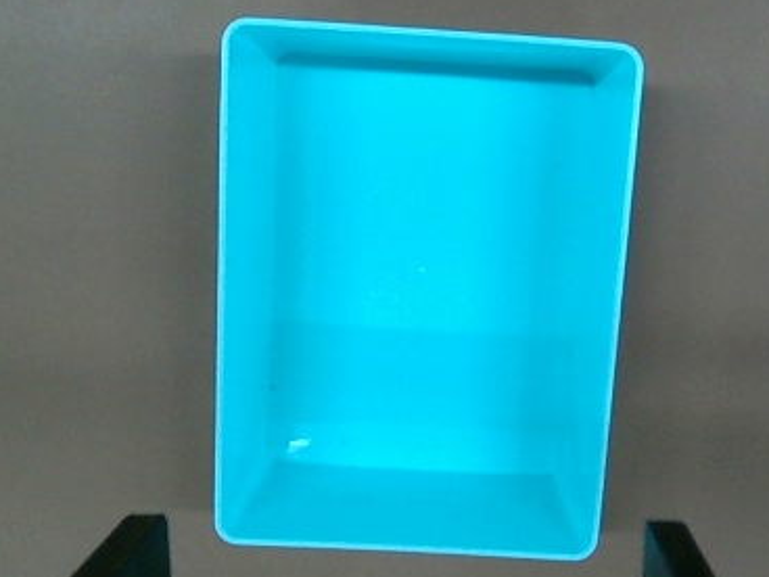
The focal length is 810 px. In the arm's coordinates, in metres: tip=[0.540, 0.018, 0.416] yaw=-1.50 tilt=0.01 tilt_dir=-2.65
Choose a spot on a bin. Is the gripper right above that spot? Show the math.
Bin: at (425, 287)
Where the gripper would land: (442, 256)
Gap right in the picture ≈ -0.013 m
Gap up in the picture ≈ -0.021 m
Picture right, in the arm's axes = (cos(yaw), sin(yaw)) = (cos(-1.50), sin(-1.50)) = (0.071, -0.997)
Picture up, in the arm's axes = (-sin(yaw), cos(yaw)) = (0.997, 0.071)
Move = gap right · picture right + gap up · picture up = -0.013 · (0.071, -0.997) + (-0.021) · (0.997, 0.071) = (-0.022, 0.011) m
Target = tip + move = (0.540, 0.018) + (-0.022, 0.011) = (0.518, 0.029) m
Distance to move = √((-0.022)² + 0.011²) = 0.025 m
Lined up (within 0.02 m)? 0.025 ≥ 0.02, so no
